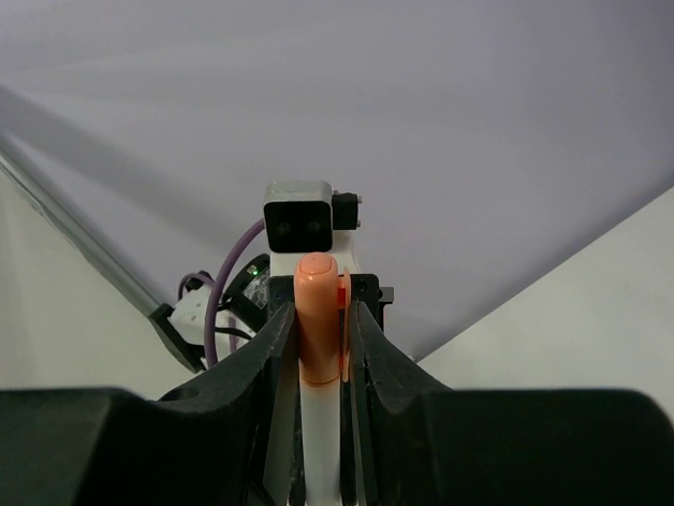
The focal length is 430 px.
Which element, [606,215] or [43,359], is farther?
[43,359]

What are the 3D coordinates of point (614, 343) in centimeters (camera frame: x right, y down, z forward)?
(31.9, 10.4, 47.9)

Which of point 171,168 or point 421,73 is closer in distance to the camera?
point 421,73

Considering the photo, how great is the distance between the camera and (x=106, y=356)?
775 millimetres

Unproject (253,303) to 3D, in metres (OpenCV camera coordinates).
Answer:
(-0.065, 0.039, 0.330)

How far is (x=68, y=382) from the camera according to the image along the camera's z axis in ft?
2.60

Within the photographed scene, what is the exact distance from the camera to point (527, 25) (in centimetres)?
60.5

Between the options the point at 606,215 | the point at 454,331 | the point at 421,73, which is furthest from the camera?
the point at 454,331

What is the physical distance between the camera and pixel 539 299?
63.7 cm

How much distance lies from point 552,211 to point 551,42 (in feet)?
0.83

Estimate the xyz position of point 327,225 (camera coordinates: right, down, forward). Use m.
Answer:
(-0.006, -0.017, 0.266)

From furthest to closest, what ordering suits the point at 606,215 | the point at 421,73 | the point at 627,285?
the point at 606,215 > the point at 421,73 > the point at 627,285

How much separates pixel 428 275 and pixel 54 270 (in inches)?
25.76

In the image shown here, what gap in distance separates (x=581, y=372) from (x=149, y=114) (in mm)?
710

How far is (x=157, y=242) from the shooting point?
75.6 centimetres

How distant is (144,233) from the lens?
29.58 inches

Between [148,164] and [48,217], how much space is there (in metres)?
0.19

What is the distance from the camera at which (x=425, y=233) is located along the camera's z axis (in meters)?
0.72

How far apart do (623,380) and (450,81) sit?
1.508 feet

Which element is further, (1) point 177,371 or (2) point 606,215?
(1) point 177,371

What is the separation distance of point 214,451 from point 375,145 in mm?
656

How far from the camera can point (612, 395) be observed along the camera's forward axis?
0.03 metres

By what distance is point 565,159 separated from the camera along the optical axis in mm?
661
